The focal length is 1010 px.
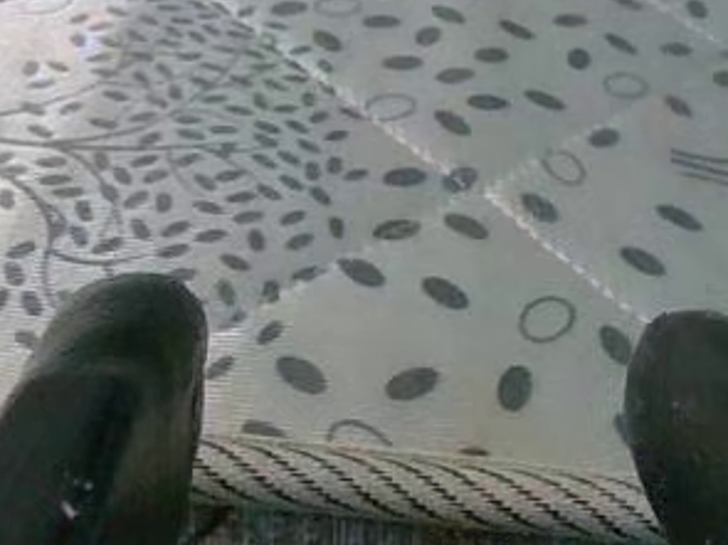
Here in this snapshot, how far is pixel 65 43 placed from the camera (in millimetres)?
215

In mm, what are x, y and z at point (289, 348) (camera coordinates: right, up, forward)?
(-12, -12, 162)

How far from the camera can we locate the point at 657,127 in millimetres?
220

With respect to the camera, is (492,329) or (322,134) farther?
(322,134)

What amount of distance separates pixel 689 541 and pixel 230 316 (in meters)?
0.092

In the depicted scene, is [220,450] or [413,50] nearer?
[220,450]

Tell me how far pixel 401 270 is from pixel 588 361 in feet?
0.117

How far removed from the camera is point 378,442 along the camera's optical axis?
0.152 meters

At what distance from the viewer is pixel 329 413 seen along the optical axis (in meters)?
0.154

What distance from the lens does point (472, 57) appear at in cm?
22.9

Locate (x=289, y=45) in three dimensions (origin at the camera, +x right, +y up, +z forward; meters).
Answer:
(-0.017, 0.050, 0.224)

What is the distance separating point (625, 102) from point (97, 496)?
183mm

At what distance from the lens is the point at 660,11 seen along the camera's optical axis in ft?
0.843

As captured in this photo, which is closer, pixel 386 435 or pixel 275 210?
pixel 386 435

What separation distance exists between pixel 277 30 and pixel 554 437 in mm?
118

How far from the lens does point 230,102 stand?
206mm

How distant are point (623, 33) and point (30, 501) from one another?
0.213 m

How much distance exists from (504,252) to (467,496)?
0.187 feet

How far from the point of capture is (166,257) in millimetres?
173

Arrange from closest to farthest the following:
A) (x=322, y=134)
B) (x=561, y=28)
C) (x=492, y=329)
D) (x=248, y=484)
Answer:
(x=248, y=484), (x=492, y=329), (x=322, y=134), (x=561, y=28)

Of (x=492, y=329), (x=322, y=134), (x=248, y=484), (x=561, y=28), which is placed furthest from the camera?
(x=561, y=28)

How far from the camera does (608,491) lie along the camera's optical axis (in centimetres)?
14.6

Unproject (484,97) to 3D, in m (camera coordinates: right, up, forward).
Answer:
(0.026, 0.038, 0.218)
